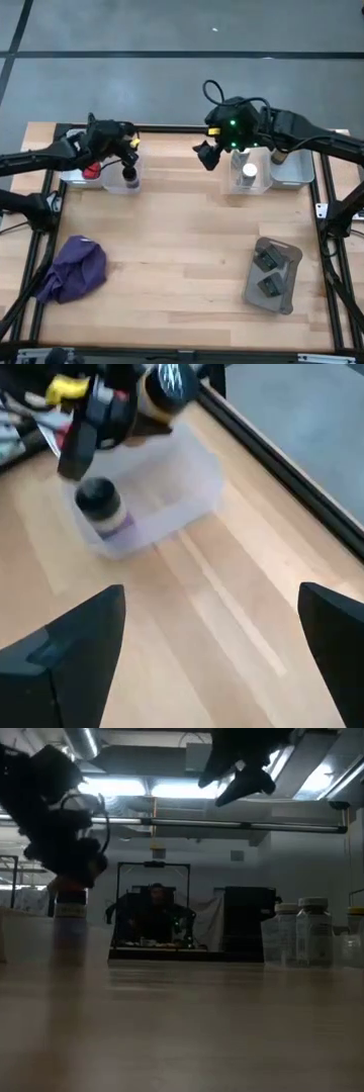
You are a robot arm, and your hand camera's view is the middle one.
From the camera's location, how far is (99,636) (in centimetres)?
8.4

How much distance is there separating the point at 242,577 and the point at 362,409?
178.3cm

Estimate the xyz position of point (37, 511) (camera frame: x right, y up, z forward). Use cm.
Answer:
(-22.4, 5.4, 50.2)

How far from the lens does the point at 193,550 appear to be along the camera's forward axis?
0.435m

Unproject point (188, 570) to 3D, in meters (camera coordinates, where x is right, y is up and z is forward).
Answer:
(0.008, -0.032, 0.424)

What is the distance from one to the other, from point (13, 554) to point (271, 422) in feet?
5.479

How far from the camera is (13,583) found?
45.0cm

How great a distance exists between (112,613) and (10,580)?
0.423 metres

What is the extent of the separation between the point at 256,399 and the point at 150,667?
187.4 centimetres

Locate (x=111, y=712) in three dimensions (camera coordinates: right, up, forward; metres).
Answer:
(-0.078, -0.185, 0.361)

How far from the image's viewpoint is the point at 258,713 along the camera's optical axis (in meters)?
0.342

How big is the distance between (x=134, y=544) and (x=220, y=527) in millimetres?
119

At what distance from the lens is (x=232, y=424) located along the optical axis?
0.516 metres

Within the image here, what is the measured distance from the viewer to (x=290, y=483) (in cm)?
45.1

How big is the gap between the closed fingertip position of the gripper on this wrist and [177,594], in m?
0.306

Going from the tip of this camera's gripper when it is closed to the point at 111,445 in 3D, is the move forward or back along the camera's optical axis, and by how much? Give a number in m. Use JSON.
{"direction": "forward", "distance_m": 0.212}

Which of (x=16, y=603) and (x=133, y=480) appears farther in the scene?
(x=133, y=480)

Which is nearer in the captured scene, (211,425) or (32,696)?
(32,696)

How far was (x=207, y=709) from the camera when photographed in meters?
0.350

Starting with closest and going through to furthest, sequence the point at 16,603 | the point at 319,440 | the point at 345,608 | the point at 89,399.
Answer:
the point at 345,608 < the point at 89,399 < the point at 16,603 < the point at 319,440

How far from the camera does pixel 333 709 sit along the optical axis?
0.335m

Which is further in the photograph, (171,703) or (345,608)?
(171,703)

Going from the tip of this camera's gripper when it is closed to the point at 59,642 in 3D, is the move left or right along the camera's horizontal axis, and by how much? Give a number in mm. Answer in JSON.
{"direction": "left", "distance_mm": 35}

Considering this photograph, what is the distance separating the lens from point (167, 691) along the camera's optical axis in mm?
362

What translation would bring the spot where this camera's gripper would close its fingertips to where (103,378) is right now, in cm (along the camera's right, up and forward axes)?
(-8.5, 17.9, 20.0)

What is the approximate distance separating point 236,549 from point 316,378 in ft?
6.255

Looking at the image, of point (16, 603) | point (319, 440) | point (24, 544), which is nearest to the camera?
point (16, 603)
